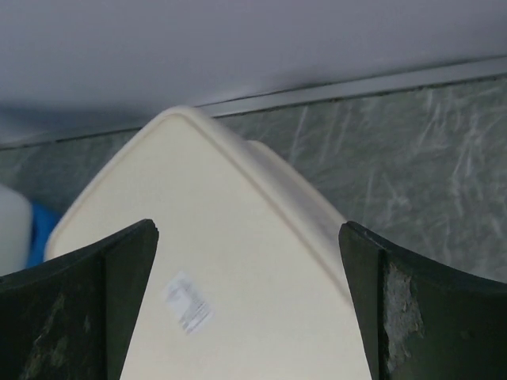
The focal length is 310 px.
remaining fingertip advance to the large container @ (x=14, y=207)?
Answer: 15.6 centimeters
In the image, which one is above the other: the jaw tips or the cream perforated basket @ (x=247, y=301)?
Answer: the jaw tips
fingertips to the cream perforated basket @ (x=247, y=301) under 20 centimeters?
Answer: yes
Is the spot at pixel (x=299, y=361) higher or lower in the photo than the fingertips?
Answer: lower
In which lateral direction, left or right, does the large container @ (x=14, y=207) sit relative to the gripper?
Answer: left
